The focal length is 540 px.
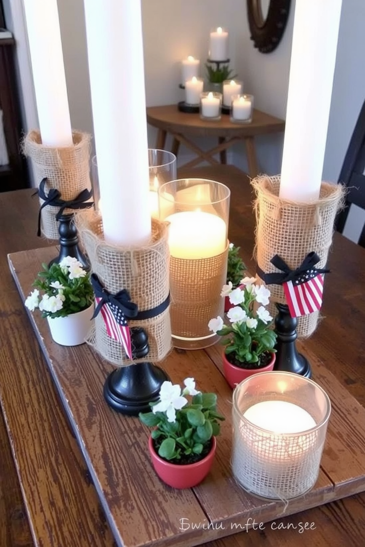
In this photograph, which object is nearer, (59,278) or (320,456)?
(320,456)

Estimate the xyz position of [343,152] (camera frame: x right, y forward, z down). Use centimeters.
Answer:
(63, 209, -47)

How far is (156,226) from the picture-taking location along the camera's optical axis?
615 mm

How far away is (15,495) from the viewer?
1.98ft

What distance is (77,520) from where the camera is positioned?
21.6 inches

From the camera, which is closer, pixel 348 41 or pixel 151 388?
pixel 151 388

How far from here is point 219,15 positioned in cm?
270

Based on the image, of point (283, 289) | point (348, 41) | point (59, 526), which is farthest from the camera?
point (348, 41)

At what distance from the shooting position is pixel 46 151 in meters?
0.84

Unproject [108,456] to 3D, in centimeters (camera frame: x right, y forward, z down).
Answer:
(-8, 60, 20)

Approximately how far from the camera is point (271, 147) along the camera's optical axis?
2621mm

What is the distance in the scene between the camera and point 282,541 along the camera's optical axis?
1.74 feet

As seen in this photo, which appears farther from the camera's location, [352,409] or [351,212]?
[351,212]

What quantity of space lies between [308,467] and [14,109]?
228 centimetres

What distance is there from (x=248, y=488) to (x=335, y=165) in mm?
1819

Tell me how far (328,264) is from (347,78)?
1203mm

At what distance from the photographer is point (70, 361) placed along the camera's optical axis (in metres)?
0.75

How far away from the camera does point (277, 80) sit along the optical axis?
2475 mm

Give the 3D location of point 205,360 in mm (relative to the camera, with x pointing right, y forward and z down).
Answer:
(32, 753, 122)

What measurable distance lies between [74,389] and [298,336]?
30 centimetres

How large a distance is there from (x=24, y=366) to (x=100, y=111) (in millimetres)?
422

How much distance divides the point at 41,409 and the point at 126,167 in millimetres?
349

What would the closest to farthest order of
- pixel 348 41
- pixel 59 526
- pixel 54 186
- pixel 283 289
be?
pixel 59 526 < pixel 283 289 < pixel 54 186 < pixel 348 41
